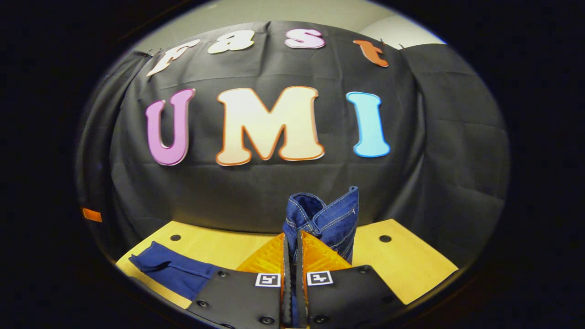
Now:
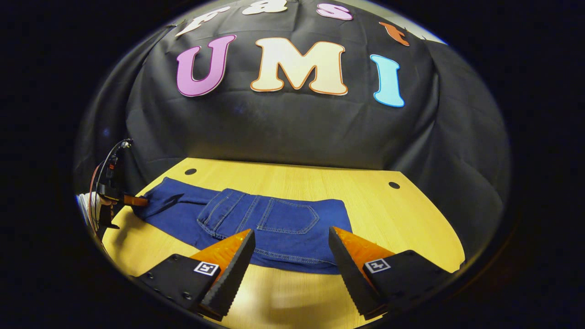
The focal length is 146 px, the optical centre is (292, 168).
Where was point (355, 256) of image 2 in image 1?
on the gripper
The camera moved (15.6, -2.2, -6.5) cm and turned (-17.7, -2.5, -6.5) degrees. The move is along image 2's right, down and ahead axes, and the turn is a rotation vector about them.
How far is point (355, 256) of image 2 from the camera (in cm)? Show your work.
Match in image 1: it moves with the camera, so can't triangulate
Estimated depth: about 8.3 cm
